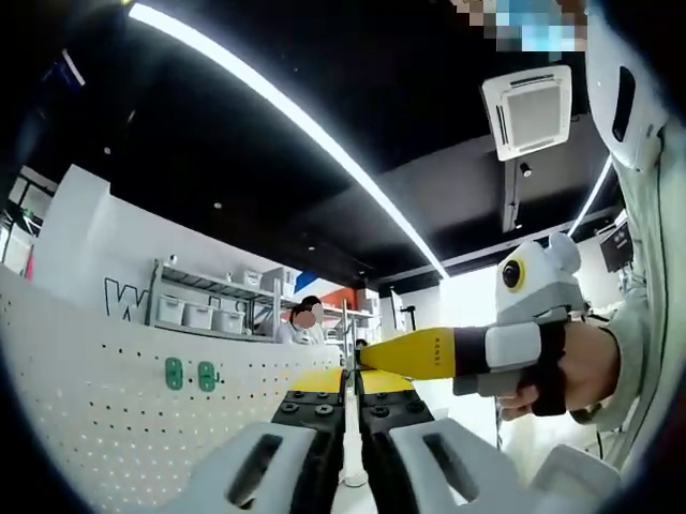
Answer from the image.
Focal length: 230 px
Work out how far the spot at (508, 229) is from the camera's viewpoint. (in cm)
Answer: About 381.4 cm
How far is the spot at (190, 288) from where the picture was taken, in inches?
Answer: About 90.7 in
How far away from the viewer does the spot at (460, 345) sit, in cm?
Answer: About 9.4 cm
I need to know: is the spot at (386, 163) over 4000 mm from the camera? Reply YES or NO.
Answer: NO
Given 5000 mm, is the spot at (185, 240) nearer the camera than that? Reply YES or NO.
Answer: YES
